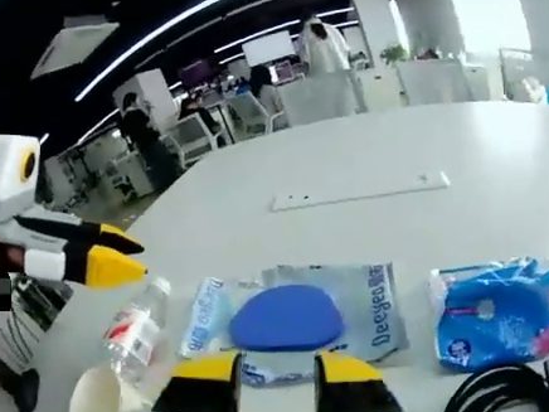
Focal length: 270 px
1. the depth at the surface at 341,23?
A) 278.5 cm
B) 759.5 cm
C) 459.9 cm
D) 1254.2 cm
C
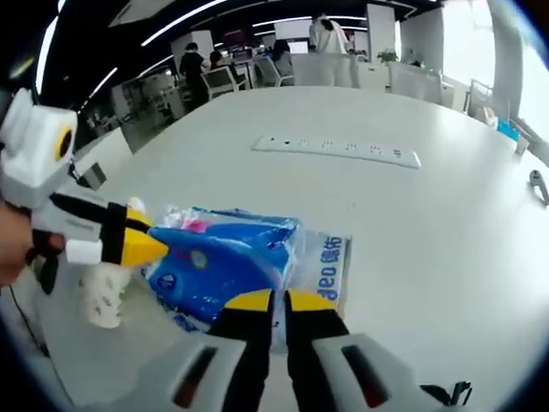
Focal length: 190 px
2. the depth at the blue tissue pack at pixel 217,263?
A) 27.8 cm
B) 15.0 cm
B
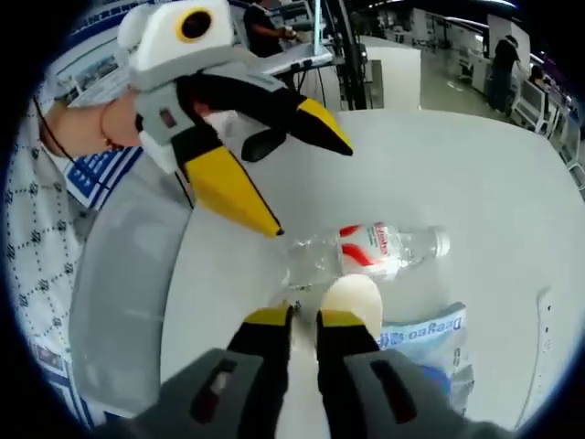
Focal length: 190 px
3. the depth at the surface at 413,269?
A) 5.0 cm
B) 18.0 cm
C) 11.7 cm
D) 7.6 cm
B
